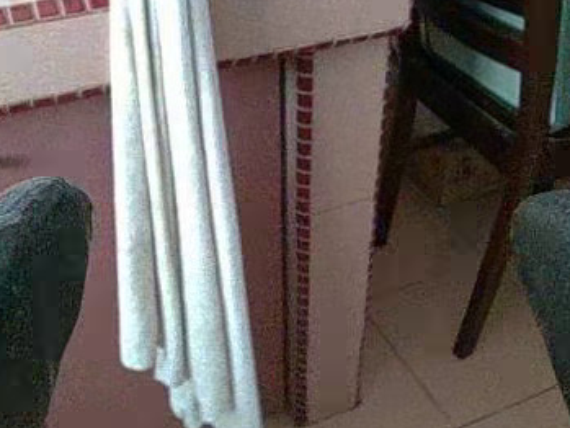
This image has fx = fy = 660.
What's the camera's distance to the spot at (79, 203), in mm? Approximately 96 mm.
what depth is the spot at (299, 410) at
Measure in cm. Approximately 101.5 cm.
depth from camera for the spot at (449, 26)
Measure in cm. Somewhere near 91.0 cm.
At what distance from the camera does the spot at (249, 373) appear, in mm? 717 mm, roughly.
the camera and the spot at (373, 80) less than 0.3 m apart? no
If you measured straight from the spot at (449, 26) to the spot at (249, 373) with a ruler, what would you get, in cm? It's about 53.7 cm.
